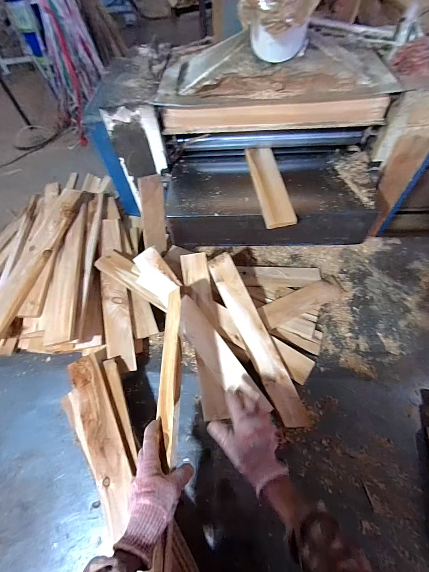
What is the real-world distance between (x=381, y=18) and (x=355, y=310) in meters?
1.09

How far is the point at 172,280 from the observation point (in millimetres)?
697

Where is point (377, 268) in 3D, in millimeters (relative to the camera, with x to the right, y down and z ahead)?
(516, -55, 839)

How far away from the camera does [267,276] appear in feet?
2.66

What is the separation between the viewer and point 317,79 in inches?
22.73

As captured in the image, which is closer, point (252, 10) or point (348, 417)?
point (252, 10)

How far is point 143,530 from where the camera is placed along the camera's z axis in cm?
36.9

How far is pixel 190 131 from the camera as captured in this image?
67.3 cm

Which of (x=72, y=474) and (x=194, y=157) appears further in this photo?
(x=194, y=157)

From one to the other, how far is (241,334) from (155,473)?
1.148 feet

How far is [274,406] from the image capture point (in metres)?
0.63

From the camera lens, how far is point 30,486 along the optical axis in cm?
61.7

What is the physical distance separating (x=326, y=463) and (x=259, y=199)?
0.63m

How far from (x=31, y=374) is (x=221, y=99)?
0.87m

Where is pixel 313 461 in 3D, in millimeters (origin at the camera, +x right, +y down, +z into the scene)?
(223, 395, 598)

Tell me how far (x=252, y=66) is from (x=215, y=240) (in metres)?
0.39

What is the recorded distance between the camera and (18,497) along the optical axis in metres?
0.61

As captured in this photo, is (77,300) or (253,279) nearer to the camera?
(77,300)

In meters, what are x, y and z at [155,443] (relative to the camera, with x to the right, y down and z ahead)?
(-0.105, 0.278, 0.469)

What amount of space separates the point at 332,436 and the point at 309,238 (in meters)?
0.48

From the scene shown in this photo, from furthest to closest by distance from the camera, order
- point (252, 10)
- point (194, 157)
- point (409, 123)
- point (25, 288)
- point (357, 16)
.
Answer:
point (357, 16), point (194, 157), point (25, 288), point (409, 123), point (252, 10)

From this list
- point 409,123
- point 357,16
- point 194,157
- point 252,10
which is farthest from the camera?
point 357,16

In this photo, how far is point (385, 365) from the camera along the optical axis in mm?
685
